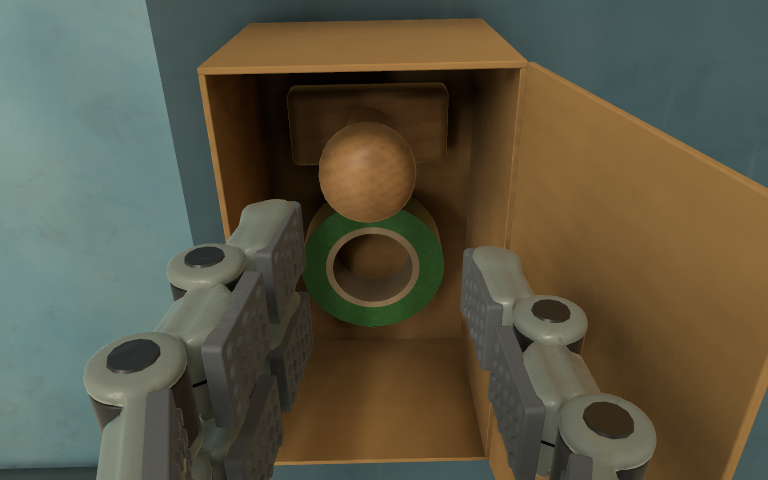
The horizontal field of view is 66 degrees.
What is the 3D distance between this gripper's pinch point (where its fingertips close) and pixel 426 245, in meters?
0.110

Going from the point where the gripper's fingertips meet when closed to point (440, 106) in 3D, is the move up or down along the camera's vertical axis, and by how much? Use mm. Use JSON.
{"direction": "up", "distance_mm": 65}

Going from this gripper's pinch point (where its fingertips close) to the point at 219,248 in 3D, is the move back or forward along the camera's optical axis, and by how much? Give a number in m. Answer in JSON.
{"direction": "back", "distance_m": 0.025}

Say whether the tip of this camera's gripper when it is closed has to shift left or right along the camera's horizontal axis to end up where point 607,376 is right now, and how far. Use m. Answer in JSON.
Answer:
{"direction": "right", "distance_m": 0.050}

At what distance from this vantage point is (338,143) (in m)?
0.180

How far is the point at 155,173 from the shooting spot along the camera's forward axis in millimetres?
1070

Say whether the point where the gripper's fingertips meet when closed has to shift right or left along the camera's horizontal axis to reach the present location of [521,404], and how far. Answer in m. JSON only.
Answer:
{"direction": "right", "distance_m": 0.023}

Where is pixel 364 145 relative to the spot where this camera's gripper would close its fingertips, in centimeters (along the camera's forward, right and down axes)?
(3.2, -0.6, -4.2)

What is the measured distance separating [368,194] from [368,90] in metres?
0.065

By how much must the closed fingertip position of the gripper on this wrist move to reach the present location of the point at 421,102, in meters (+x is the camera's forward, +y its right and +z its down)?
(0.080, 0.014, -0.066)

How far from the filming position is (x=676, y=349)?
0.106 meters

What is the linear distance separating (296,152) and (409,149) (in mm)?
64

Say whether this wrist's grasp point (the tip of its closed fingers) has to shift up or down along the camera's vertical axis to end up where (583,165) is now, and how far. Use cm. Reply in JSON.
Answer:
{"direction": "up", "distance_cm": 3.0}

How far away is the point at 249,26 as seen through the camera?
0.221 metres

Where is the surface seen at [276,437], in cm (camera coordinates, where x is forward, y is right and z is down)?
(12.8, -2.3, 4.3)

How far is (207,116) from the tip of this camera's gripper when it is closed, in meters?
0.073

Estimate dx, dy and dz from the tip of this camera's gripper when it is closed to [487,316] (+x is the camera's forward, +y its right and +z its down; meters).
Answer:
(-0.019, 0.022, 0.003)

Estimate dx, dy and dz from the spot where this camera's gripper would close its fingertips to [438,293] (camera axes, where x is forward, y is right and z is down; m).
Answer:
(0.142, 0.026, 0.012)

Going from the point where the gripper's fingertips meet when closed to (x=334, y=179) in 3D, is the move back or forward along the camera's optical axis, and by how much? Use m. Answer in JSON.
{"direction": "forward", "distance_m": 0.035}
